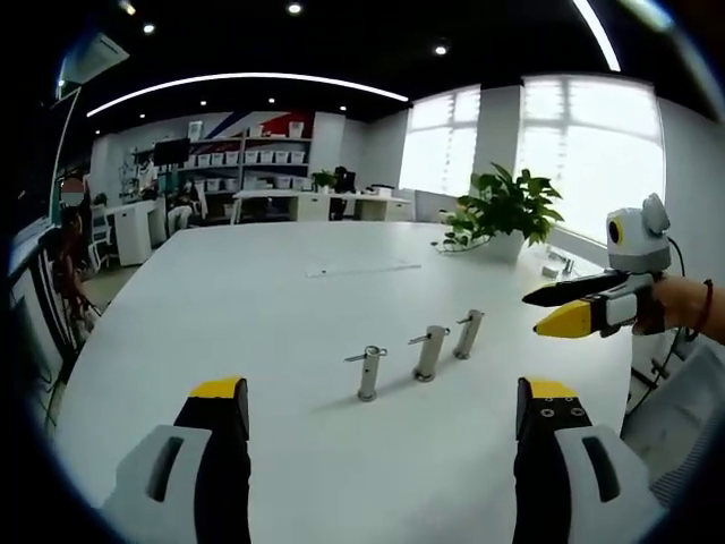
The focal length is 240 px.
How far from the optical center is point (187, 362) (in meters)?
0.207

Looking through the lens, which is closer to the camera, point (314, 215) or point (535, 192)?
point (535, 192)

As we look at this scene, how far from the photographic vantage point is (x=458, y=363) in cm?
28.5

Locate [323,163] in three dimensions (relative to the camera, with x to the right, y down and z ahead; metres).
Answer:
(-1.238, -2.609, 5.057)

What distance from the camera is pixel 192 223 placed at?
3.236m

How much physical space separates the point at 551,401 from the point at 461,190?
12.011 ft

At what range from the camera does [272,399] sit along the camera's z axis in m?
0.199

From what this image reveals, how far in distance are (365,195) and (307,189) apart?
3.242 feet

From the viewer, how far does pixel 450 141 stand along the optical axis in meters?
3.343

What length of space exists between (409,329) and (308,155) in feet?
17.880

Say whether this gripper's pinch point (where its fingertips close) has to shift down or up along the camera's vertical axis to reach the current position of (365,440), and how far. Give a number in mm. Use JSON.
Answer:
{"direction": "down", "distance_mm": 84}

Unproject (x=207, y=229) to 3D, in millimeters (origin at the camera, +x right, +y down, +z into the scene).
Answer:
(-678, -188, 779)

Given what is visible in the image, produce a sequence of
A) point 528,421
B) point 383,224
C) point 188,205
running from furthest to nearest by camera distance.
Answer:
point 188,205, point 383,224, point 528,421

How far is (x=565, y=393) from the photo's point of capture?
0.236 ft

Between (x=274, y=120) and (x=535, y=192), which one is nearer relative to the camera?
(x=535, y=192)

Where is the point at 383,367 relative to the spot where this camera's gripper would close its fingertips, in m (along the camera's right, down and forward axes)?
(0.004, 0.049, 0.153)

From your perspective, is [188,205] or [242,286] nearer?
[242,286]

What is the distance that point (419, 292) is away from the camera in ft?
1.550

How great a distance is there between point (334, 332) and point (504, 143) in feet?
10.315

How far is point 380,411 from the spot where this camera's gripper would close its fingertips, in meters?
0.116

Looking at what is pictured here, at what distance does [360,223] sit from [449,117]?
11.408 feet

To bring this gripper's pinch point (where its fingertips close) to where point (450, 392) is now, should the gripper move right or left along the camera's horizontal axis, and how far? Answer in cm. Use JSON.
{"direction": "right", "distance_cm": 7.8}

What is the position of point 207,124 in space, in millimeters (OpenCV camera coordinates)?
(-3818, -3437, 3586)

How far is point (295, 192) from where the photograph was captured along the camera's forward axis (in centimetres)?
307.1

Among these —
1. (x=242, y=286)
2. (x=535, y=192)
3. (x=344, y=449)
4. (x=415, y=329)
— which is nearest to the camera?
(x=344, y=449)

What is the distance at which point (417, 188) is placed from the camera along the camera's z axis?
4219 millimetres

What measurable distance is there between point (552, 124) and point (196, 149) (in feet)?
20.237
